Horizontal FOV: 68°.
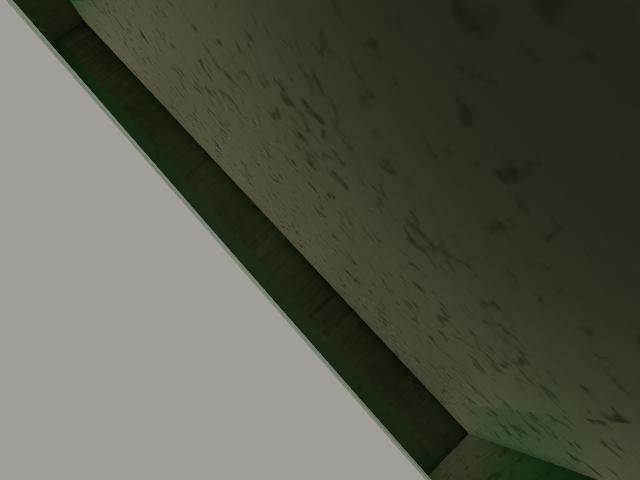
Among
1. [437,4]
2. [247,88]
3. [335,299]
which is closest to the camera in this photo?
[437,4]

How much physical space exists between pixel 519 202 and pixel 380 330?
865mm

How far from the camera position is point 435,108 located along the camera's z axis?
0.938 ft

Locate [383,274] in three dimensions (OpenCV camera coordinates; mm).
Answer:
(93, 51, 695)

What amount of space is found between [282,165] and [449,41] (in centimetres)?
50.5

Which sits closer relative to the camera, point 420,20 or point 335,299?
point 420,20

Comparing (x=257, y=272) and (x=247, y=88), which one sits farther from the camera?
(x=257, y=272)

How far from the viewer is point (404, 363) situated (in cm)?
118.3

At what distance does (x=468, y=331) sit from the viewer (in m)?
0.55

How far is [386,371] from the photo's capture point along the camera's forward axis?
1.19 meters

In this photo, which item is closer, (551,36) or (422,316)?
(551,36)

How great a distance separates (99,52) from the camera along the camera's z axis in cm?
154.0

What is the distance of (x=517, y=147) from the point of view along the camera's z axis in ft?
0.82

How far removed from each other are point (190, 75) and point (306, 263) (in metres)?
0.62

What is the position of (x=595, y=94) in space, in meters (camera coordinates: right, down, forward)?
(0.110, -0.058, 0.189)

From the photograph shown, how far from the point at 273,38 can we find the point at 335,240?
435 mm

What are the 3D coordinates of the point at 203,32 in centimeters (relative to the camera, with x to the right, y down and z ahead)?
(-13.9, -24.8, 56.5)

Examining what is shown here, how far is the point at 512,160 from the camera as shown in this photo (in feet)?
0.86

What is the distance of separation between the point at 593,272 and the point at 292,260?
104.6 cm

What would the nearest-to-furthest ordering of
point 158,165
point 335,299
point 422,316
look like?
point 422,316 < point 335,299 < point 158,165

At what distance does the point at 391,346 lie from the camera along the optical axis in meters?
1.16

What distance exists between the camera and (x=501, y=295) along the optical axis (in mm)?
403

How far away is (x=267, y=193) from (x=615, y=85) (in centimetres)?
88.6
